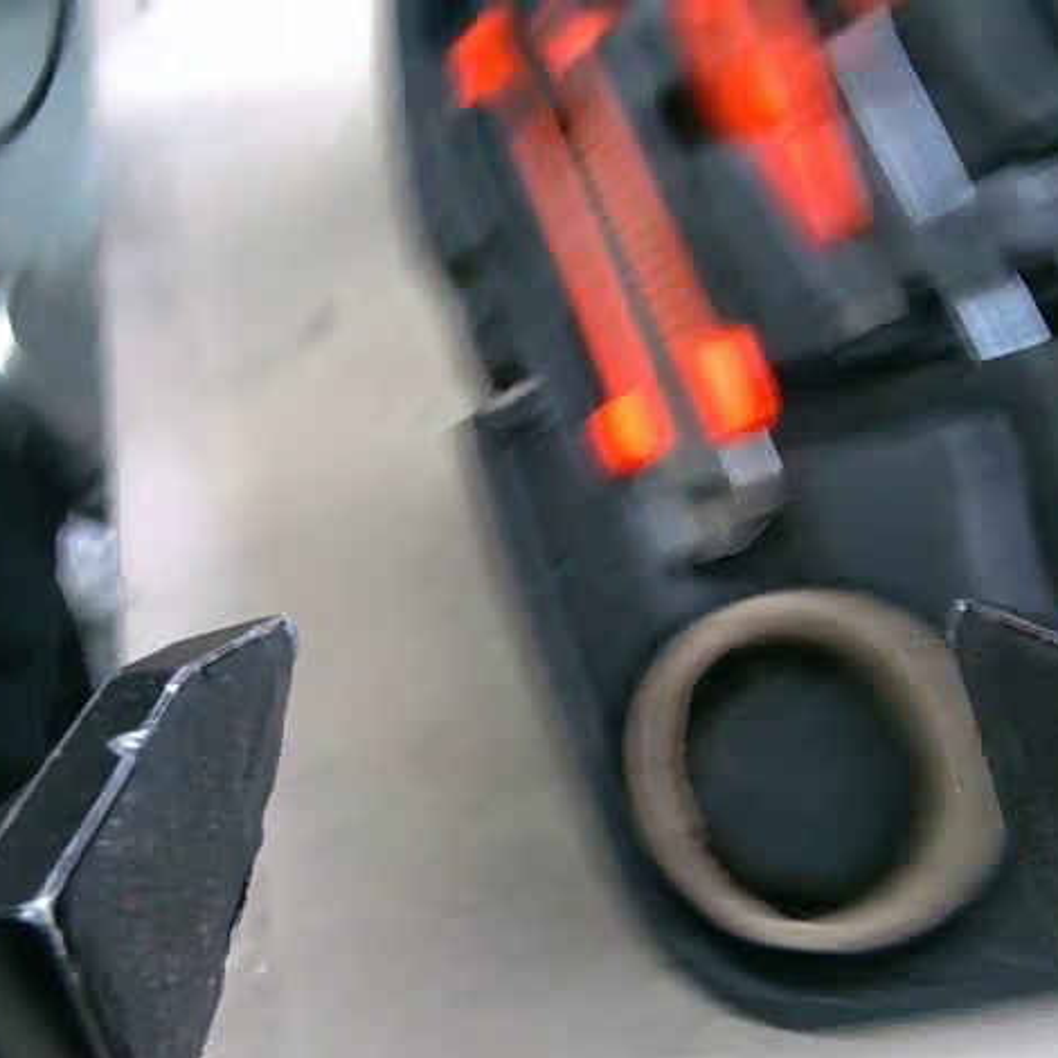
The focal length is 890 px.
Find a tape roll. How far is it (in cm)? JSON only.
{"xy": [809, 777], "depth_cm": 13.1}
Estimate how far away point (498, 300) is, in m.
0.165
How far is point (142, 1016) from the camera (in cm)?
6.3
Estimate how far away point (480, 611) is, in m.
0.170
